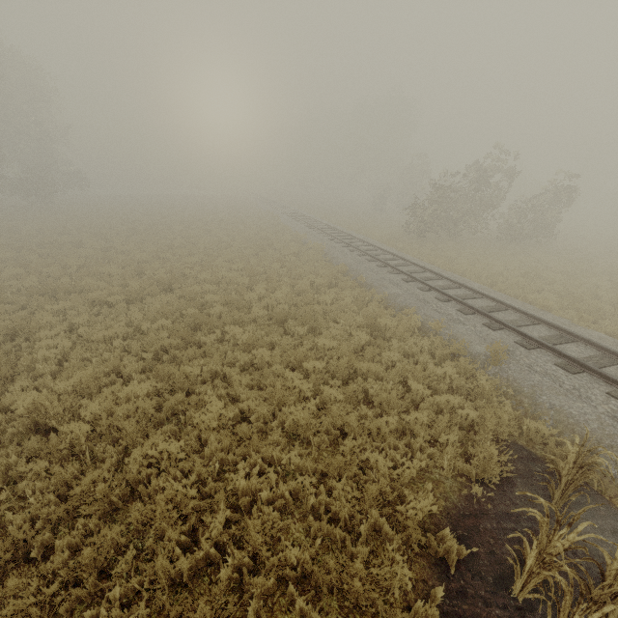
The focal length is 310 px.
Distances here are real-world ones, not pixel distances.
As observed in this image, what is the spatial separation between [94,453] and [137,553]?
7.90ft

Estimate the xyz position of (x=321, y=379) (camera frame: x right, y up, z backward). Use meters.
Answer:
(0.30, -1.75, -7.72)

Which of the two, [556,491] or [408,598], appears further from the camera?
[556,491]

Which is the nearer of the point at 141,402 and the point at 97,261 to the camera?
the point at 141,402

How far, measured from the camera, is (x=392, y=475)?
5.56 m

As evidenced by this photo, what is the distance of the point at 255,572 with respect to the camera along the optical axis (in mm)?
4336

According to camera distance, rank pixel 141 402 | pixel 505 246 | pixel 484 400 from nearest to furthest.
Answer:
pixel 141 402 < pixel 484 400 < pixel 505 246

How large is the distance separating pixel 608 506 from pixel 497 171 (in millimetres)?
23588

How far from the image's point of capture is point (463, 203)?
78.2 feet

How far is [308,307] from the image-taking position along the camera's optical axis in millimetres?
11180

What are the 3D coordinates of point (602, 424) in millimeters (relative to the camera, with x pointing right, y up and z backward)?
(6154, -2423, -6488)

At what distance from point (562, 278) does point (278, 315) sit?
1604 cm

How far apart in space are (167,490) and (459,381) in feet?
22.9

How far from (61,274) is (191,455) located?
13.3 m

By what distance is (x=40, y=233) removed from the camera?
944 inches

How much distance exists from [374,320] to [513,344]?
163 inches

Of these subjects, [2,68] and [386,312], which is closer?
[386,312]

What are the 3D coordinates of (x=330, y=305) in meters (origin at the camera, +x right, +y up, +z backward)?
(0.90, 0.14, -12.80)

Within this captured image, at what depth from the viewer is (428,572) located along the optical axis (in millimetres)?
4406

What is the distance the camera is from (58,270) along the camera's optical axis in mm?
14305

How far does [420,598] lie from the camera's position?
4.13 meters

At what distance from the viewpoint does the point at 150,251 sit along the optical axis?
18188 millimetres

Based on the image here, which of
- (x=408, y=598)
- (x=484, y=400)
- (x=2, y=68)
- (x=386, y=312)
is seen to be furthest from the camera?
(x=2, y=68)
